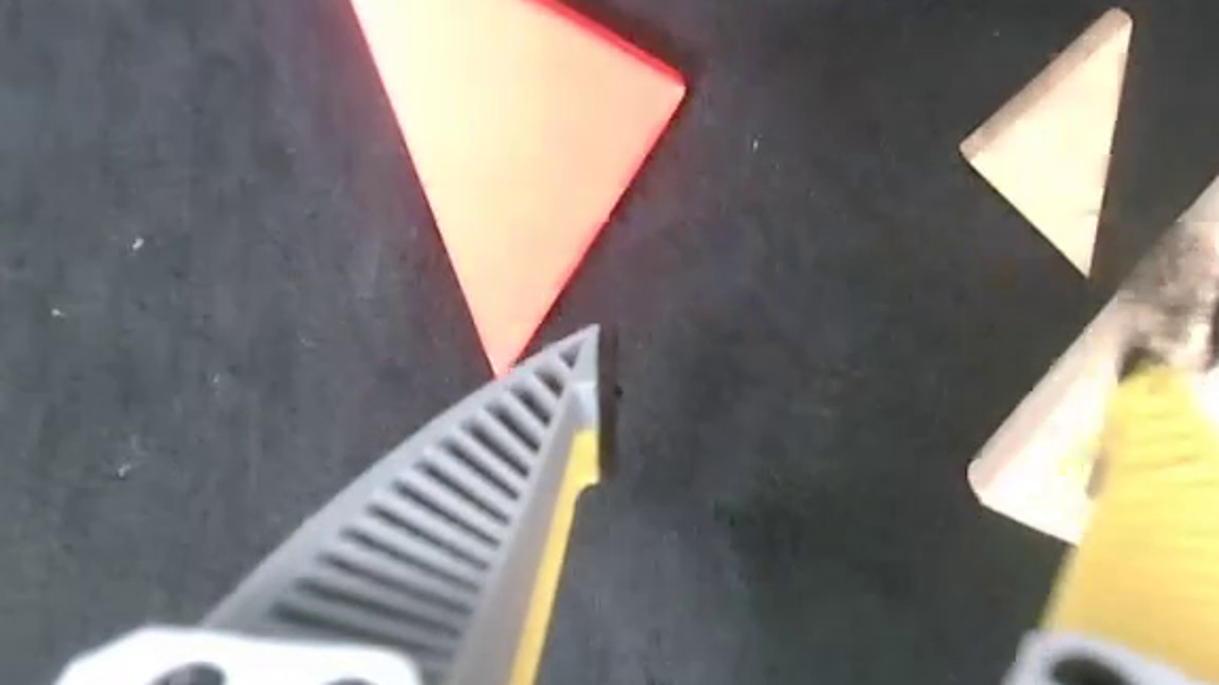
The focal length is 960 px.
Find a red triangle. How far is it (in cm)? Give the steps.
Location: (496, 106)
Edges: (396, 121), (619, 35)
Apparent size = √((619 - 396)² + (121 - 35)²) = 239 px
Actual size ≈ 4.1 cm
Depth = focal length · actual size / apparent size = 960 · 4.1 / 239 = 16.5 cm
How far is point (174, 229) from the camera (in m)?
0.176
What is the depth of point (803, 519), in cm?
21.1
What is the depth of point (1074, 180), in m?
0.174
